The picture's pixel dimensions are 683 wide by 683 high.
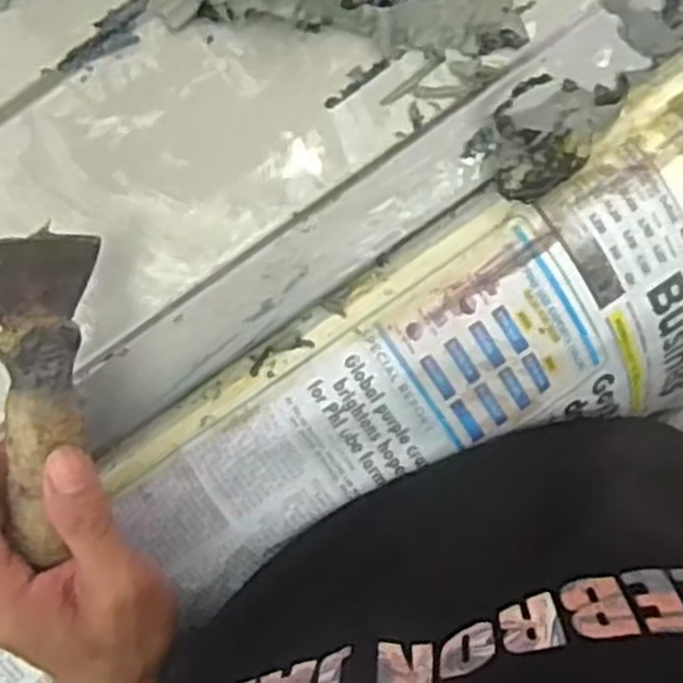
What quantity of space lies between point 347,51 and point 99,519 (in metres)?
0.227

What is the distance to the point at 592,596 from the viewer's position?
0.269 meters

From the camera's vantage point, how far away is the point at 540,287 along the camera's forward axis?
0.404 metres

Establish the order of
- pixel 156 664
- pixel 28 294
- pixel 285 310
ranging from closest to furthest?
pixel 28 294 → pixel 156 664 → pixel 285 310

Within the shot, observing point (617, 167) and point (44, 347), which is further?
point (617, 167)

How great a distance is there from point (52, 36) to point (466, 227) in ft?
0.657

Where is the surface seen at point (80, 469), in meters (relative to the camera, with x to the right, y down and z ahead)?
(-0.102, 0.050, 0.342)

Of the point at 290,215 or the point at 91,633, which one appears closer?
the point at 91,633

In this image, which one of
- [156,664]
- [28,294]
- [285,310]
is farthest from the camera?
[285,310]

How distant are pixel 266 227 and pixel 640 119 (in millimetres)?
181

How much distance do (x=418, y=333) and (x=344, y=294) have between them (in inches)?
1.57

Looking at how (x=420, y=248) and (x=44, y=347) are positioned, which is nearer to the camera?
(x=44, y=347)

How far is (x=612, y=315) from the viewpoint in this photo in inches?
16.31

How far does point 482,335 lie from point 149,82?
187 millimetres

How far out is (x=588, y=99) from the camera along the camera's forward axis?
0.393 metres

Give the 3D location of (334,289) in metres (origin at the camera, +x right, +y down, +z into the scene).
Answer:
(-0.003, -0.025, 0.412)

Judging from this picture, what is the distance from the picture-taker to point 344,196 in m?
0.399

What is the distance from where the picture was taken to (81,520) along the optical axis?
339 mm

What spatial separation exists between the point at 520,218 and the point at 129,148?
0.181 meters

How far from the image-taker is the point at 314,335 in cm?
41.7

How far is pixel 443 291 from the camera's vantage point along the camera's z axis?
0.407m

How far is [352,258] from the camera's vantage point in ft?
1.340

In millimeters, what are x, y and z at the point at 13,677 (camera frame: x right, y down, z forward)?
(-162, 166, 429)
